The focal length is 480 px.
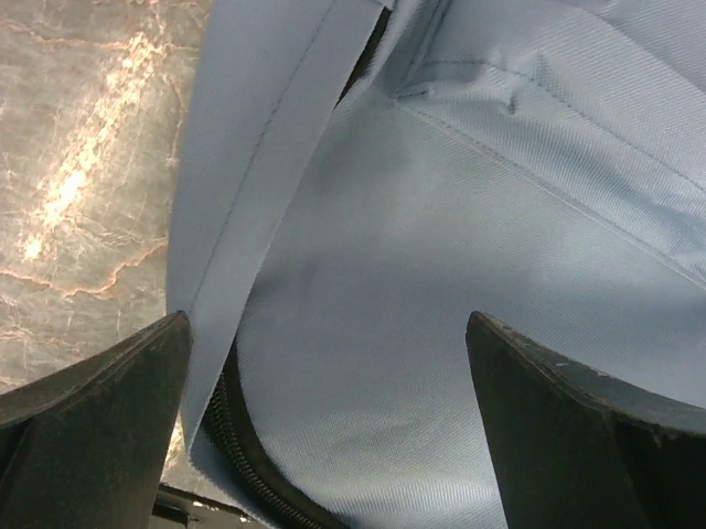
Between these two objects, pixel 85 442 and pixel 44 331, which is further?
pixel 44 331

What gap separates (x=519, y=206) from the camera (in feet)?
0.702

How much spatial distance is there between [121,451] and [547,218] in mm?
191

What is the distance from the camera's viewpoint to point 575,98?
0.165m

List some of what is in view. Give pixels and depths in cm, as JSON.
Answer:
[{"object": "blue fabric", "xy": [355, 364], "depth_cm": 21.6}]

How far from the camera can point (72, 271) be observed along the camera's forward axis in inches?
9.03

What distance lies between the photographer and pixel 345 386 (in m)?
0.215

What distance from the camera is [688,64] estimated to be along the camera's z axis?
167 millimetres

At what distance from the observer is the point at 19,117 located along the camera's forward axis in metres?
0.200

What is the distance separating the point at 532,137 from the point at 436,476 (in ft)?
0.500

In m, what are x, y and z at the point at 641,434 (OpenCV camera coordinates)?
(0.040, 0.024, 0.067)

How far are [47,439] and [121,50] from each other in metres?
0.184

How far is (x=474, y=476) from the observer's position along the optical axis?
0.220m

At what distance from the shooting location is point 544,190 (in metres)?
0.213

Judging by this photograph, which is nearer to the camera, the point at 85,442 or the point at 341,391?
the point at 85,442

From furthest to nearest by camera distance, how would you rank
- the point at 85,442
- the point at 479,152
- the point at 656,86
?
the point at 479,152 > the point at 656,86 > the point at 85,442

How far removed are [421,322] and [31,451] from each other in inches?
6.70

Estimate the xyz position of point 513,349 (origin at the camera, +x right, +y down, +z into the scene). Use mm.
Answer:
(38, 20, 113)
